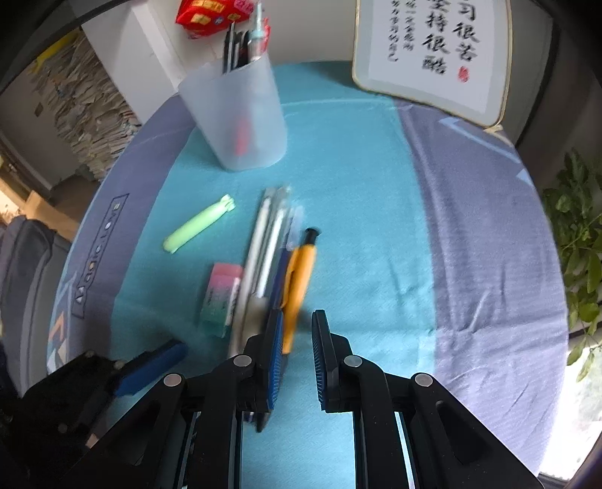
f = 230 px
Okay, how far behind the spot at pixel (465, 401) does the spot at pixel (198, 263) sit, in cm?
7.0 centimetres

Is the distance from the camera to the spot at pixel (148, 271) greater than the distance to the spot at pixel (325, 96)? (yes/no)
no

Which of the spot at pixel (211, 306) and the spot at pixel (255, 415) is the camera farther from?
the spot at pixel (211, 306)

How much distance lies between the spot at pixel (255, 415) and the spot at pixel (211, 306), point to point, in cm?
7.3 centimetres

what depth is the spot at pixel (203, 258) at
[cm]
16.3 centimetres

Measure the straight-line distance from the spot at pixel (198, 263) to the spot at pixel (465, 401). [cm]
20.4 centimetres

